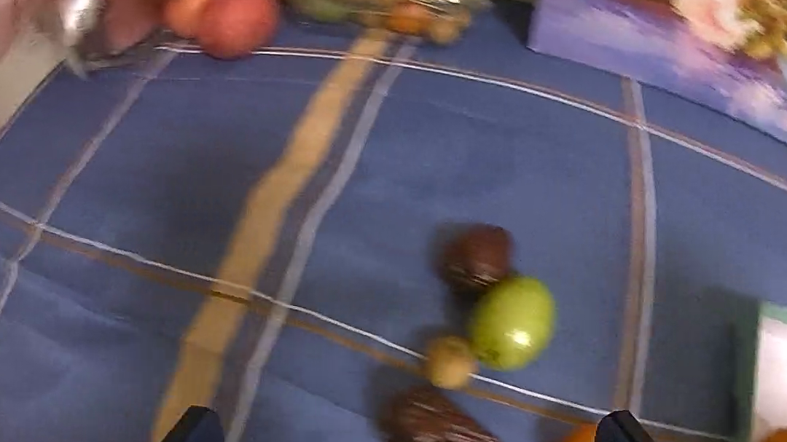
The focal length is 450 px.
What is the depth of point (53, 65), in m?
0.38
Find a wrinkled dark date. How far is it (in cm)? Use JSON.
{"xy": [428, 432], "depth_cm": 17.8}
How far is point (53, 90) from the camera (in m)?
0.36
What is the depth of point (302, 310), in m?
0.23
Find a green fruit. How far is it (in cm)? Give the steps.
Position in the image: (513, 320)
Edges: (512, 277), (512, 369)
Apparent size = 369 - 277 = 92 px
Actual size: about 4.3 cm
Depth = focal length * actual size / apparent size = 450 * 4.3 / 92 = 21.0 cm
